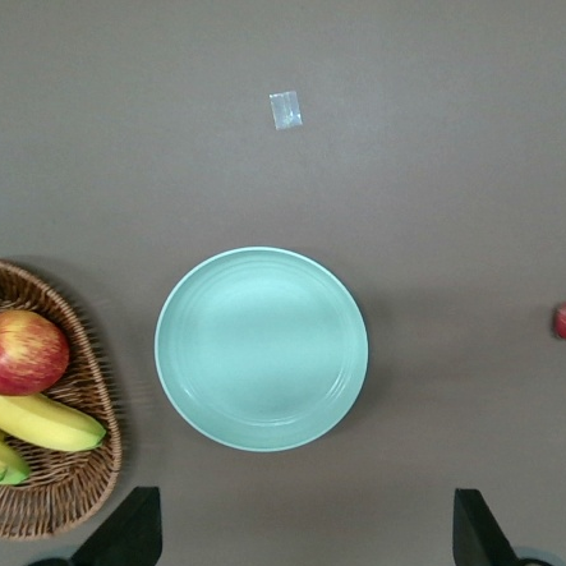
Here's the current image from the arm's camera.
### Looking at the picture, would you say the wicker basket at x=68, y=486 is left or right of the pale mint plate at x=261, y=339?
left

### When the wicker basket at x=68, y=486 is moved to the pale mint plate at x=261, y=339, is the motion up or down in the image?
up

